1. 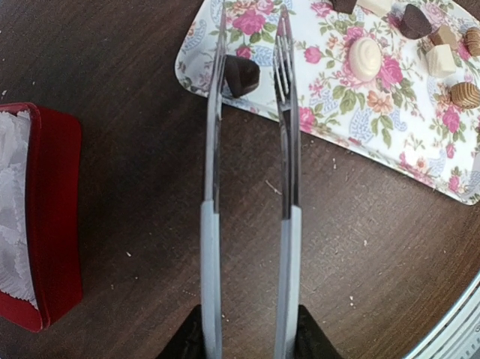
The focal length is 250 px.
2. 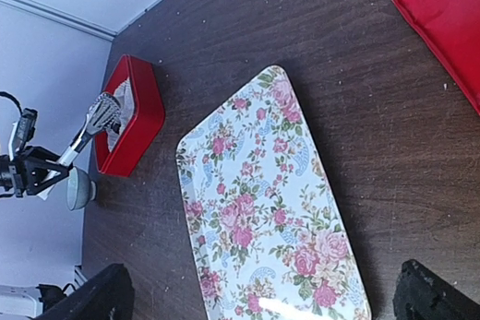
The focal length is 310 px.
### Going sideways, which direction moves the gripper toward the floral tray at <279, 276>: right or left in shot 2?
Right.

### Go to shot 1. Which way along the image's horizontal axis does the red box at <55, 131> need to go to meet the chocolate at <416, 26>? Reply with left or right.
Right.

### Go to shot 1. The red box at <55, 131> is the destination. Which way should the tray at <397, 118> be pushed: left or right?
Left.

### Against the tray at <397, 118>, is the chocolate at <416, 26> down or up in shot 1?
Up.

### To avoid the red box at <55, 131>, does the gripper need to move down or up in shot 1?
Down.

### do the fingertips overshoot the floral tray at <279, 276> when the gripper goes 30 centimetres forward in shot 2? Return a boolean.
True

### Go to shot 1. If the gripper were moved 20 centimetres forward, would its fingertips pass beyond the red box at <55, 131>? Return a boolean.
True

